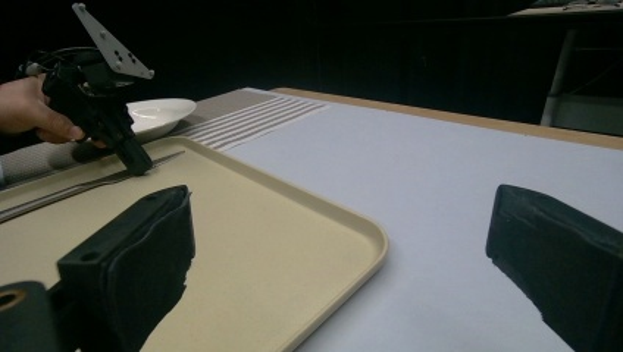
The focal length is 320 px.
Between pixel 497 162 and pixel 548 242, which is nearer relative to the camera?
pixel 548 242

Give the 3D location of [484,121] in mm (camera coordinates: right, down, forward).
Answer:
(254, -80, 466)

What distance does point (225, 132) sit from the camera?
500 mm

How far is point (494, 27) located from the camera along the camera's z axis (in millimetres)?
1007

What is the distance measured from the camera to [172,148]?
45.1cm

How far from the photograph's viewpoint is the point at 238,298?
206mm

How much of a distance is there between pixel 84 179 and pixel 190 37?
0.598 m

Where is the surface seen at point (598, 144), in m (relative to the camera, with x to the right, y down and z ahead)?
(0.338, -0.037, 0.373)

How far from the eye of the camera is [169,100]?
1.938 ft

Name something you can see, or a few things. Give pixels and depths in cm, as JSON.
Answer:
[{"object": "knife", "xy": [72, 189], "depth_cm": 35.8}]

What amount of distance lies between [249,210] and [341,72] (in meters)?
1.242

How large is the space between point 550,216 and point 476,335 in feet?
0.447

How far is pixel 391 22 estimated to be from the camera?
1.230m

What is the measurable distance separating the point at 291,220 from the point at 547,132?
1.188 feet

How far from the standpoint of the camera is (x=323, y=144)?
16.75 inches

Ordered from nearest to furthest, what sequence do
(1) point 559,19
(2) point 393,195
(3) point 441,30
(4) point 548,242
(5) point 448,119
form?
(4) point 548,242 → (2) point 393,195 → (5) point 448,119 → (1) point 559,19 → (3) point 441,30

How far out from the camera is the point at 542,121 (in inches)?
54.01

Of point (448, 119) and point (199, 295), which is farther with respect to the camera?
point (448, 119)
